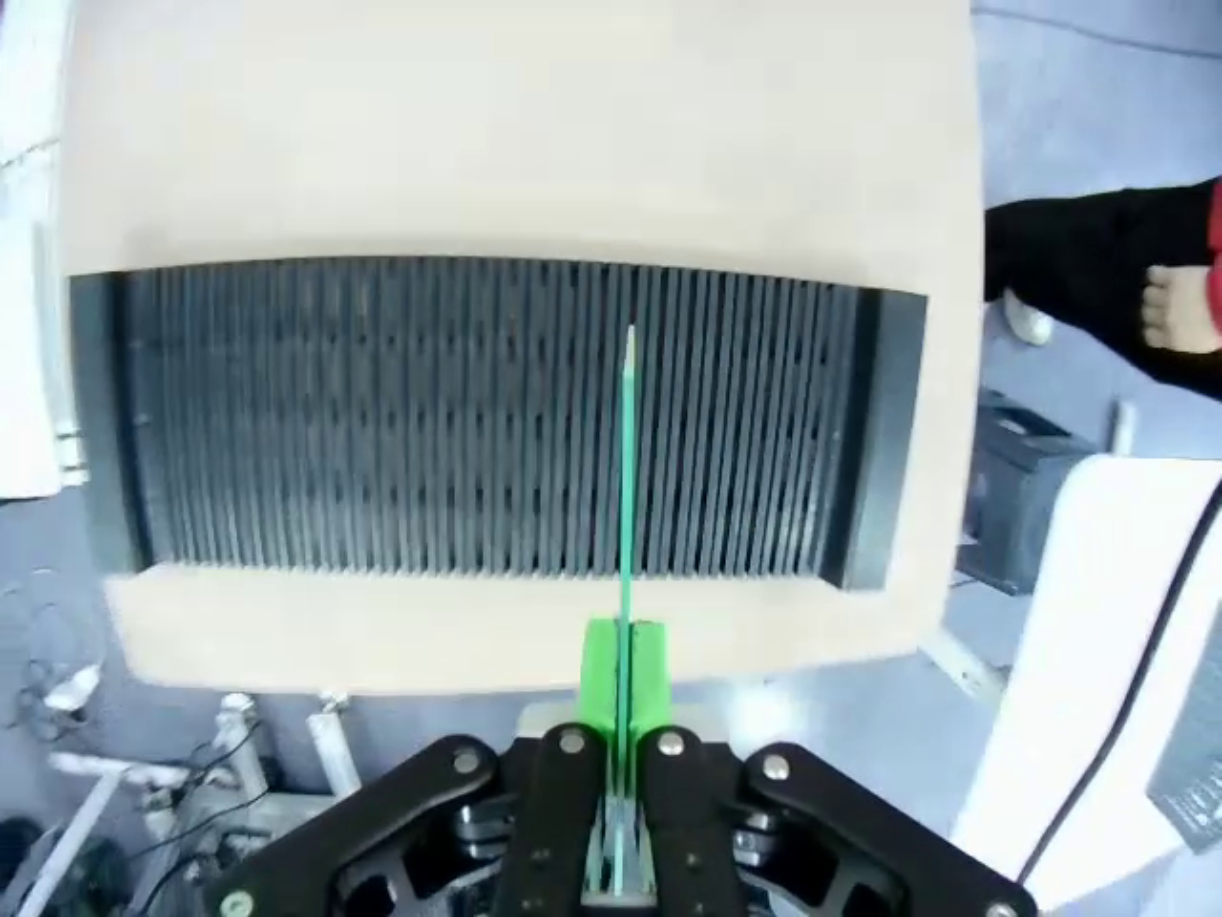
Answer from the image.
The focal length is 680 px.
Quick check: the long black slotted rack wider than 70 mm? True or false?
True.
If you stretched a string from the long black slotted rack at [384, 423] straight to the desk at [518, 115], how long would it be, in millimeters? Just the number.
184
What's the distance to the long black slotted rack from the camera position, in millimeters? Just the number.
354
